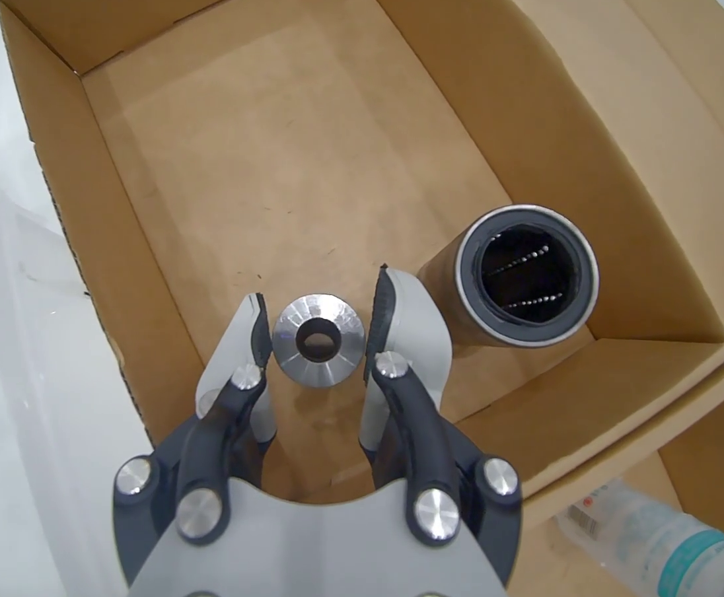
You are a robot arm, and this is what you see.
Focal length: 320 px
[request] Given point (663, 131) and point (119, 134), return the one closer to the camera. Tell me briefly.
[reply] Point (663, 131), it seems.
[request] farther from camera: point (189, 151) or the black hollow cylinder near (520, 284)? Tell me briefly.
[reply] Point (189, 151), I'd say.
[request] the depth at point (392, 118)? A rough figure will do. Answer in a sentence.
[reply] It's roughly 7 inches from the lens.
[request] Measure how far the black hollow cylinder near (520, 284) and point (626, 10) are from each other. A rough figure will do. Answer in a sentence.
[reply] I'd say 10 inches.
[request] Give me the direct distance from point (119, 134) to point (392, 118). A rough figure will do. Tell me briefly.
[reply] 7 inches or so.
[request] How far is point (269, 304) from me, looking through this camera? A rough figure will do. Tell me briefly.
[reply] 7 inches or so.
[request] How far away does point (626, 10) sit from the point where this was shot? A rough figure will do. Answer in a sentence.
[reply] Point (626, 10) sits about 9 inches away.
